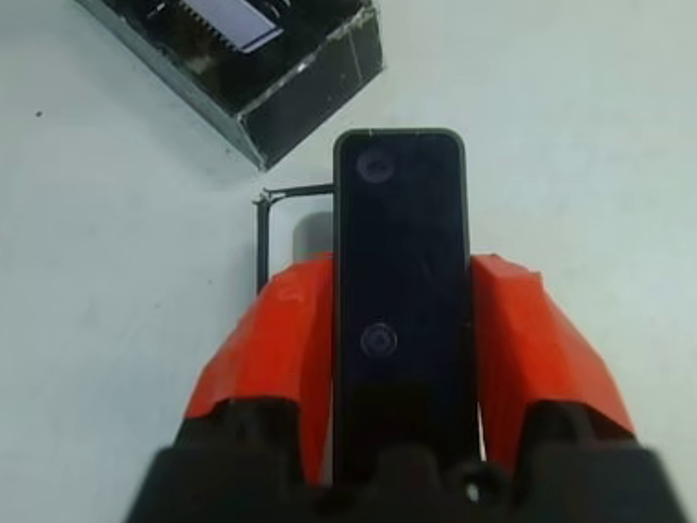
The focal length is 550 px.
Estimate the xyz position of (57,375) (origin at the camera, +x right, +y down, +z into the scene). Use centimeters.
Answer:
(-7.9, 3.2, 15.5)

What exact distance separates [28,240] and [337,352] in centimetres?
11.6

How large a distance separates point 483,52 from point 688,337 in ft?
0.350

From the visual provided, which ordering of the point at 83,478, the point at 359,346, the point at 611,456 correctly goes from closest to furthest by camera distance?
the point at 611,456
the point at 359,346
the point at 83,478

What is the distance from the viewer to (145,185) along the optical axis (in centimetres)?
17.7

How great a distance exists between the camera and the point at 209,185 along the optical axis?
173 mm

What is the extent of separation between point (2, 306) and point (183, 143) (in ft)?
0.233

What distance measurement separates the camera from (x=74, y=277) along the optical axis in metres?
0.167

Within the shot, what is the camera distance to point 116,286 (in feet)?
0.537

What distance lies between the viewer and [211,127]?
7.16 inches

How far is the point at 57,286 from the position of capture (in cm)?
16.7

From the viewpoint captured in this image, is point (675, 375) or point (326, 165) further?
point (326, 165)

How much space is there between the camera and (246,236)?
0.538 feet

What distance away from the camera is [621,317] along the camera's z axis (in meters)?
0.137

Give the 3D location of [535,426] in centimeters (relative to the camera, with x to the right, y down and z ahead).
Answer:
(2.5, 2.2, 7.0)

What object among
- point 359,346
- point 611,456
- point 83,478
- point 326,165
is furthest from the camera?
point 326,165

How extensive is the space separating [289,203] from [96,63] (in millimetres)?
104

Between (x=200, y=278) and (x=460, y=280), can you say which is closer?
(x=460, y=280)

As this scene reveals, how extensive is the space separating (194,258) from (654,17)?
6.35 inches

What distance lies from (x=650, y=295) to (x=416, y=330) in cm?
7.2

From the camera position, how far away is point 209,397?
0.256 feet

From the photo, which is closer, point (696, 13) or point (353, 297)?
point (353, 297)

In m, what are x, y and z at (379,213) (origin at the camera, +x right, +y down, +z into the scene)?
(0.007, -0.010, 0.118)
